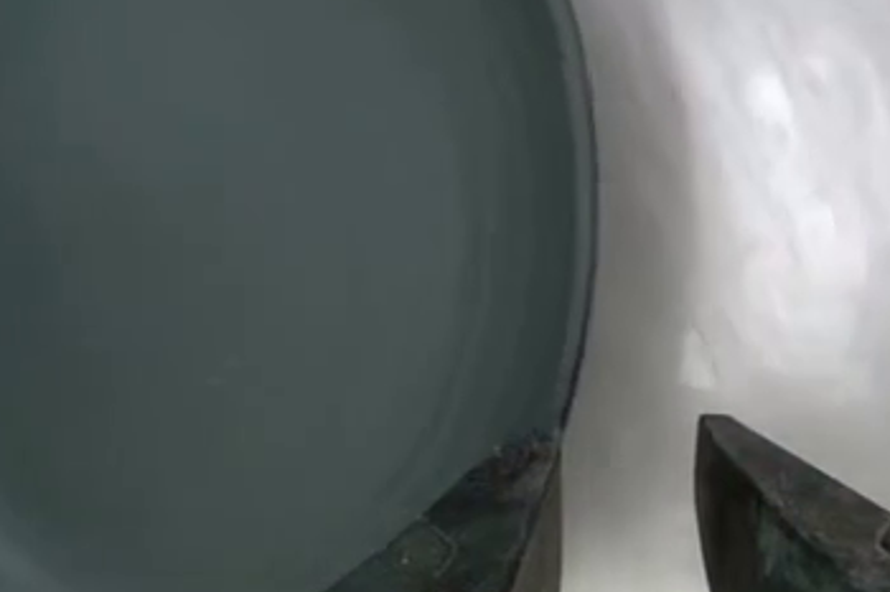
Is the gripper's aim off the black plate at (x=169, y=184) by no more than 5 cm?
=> no
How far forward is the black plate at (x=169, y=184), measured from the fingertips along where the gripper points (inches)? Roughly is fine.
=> 2 in
